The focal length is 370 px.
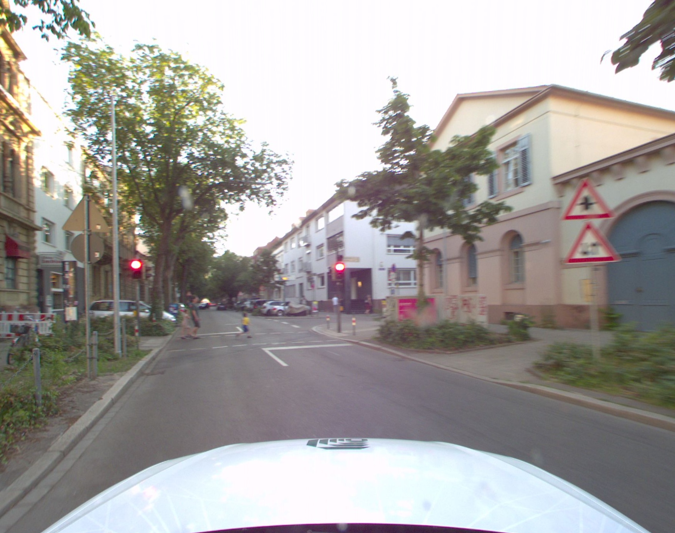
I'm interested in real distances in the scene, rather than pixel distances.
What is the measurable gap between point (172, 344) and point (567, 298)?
15.0 meters

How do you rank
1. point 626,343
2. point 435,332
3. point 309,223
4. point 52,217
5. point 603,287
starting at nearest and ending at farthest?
point 626,343
point 435,332
point 603,287
point 52,217
point 309,223

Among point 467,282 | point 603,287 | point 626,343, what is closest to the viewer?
point 626,343

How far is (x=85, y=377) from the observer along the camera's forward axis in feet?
23.3

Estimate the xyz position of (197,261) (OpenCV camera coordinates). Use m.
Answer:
(-16.11, -0.45, 42.65)

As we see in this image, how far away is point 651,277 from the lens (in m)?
11.4

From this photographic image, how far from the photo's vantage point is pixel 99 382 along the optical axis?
22.3 ft

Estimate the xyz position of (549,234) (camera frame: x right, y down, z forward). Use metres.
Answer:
(7.82, -1.13, 13.96)

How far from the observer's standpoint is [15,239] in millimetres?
16362

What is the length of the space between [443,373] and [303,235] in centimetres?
3989

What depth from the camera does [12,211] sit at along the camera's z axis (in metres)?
16.4

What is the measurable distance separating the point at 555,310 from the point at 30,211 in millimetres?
23525

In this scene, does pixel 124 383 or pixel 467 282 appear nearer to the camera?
pixel 124 383

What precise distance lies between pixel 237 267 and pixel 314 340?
61.8 m

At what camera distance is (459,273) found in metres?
18.7

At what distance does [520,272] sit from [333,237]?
22390 mm

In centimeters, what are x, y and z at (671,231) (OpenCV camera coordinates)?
(960, -96, 1094)

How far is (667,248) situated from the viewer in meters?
10.9

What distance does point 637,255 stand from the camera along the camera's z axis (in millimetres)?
11717

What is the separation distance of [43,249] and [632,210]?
85.8ft

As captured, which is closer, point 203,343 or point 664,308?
point 664,308

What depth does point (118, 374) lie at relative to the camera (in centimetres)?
767

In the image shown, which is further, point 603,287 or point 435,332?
point 603,287
